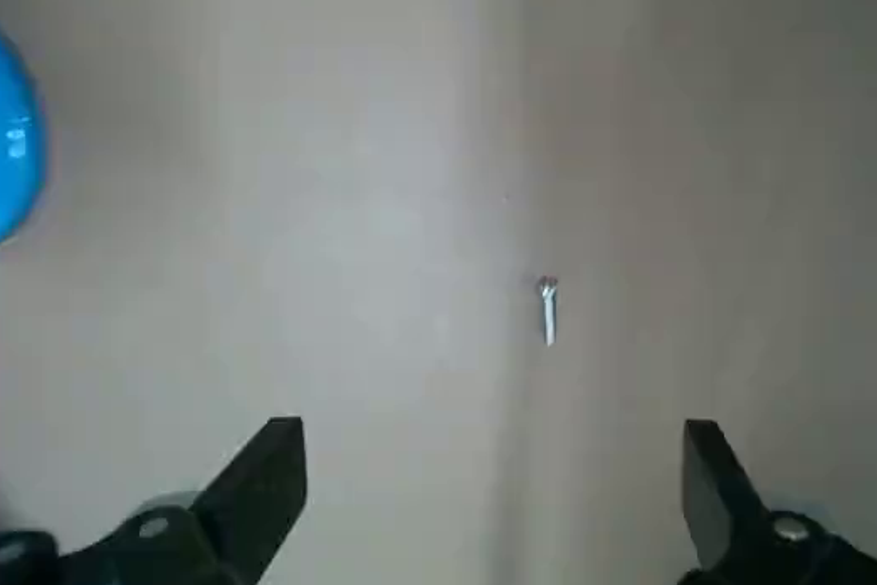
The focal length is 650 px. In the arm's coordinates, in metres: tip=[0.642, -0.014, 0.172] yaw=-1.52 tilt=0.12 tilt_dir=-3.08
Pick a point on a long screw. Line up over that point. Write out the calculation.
Long screw: pixel (548, 311)
Spot straight below the gripper: (520, 236)
Gap right in the image ≈ 0.014 m
Gap up in the image ≈ -0.040 m
Image right, in the arm's axes = (cos(yaw), sin(yaw)) = (cos(-1.52), sin(-1.52)) = (0.051, -0.999)
Image up, in the arm's axes = (-sin(yaw), cos(yaw)) = (0.999, 0.051)
Move = gap right × image right + gap up × image up = 0.014 × (0.051, -0.999) + (-0.040) × (0.999, 0.051) = (-0.039, -0.016) m
Target = tip + move = (0.642, -0.014) + (-0.039, -0.016) = (0.603, -0.030) m
Distance to move = √((-0.039)² + (-0.016)²) = 0.042 m
Lined up to begin with (within 0.02 m)? 0.042 ≥ 0.02, so no
